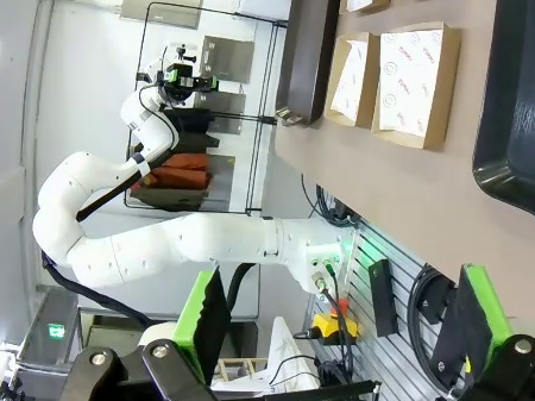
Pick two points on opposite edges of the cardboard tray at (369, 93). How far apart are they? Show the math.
Actual size ≈ 15.4 cm
Edge pixels: (347, 126), (360, 34)
Apparent size = √((360 - 347)² + (126 - 34)²) = 93 px
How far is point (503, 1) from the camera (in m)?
0.368
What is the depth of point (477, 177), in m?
0.382
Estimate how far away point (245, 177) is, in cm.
449.3
